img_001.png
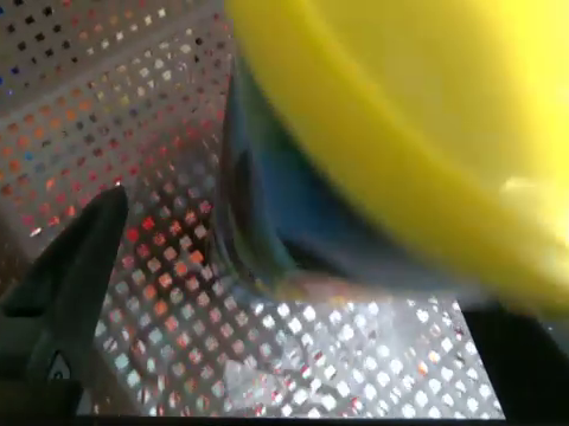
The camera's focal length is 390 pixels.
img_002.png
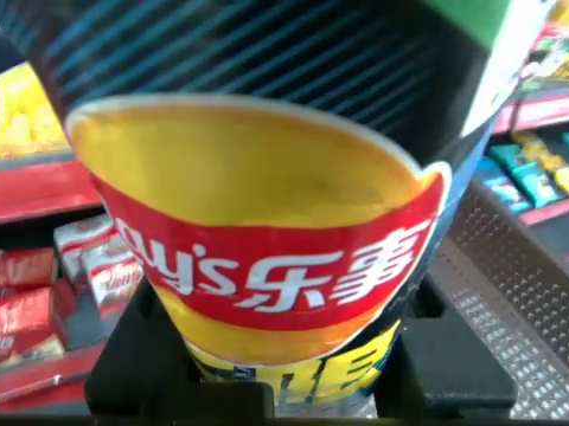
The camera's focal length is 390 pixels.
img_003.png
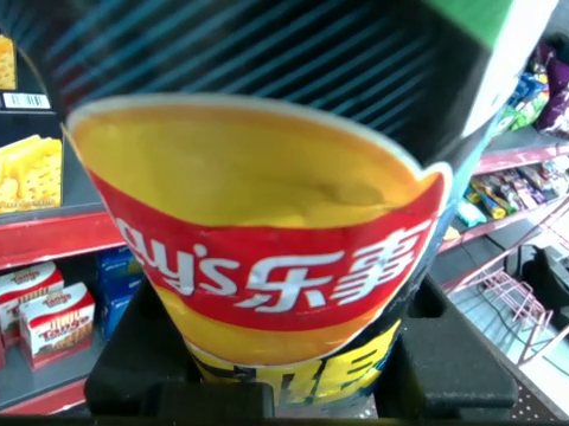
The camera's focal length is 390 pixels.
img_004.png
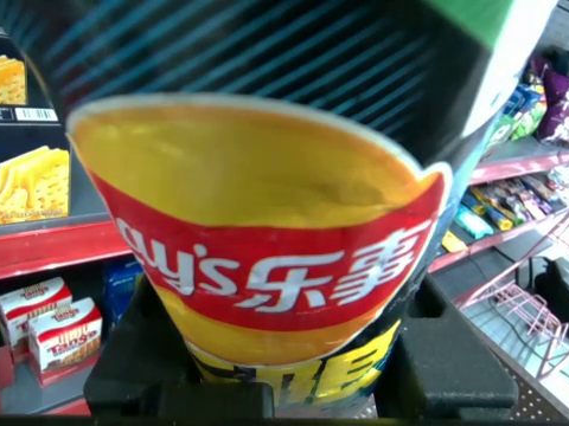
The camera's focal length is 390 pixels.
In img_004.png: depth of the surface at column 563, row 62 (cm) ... 120
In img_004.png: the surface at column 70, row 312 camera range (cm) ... 55
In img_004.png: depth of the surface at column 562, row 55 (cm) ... 119
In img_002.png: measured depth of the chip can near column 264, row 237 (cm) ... 5
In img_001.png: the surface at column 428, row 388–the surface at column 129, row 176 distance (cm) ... 22
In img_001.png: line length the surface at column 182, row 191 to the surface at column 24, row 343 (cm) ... 17
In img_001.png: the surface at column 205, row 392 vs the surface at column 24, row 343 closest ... surface at column 24, row 343
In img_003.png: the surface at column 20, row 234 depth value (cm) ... 32
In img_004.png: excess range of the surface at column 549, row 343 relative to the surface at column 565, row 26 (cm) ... 48
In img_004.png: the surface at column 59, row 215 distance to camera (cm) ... 36
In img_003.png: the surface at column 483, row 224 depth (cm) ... 136
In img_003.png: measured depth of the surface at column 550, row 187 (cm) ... 177
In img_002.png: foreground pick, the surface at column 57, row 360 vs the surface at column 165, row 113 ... surface at column 165, row 113
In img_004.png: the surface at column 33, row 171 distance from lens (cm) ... 31
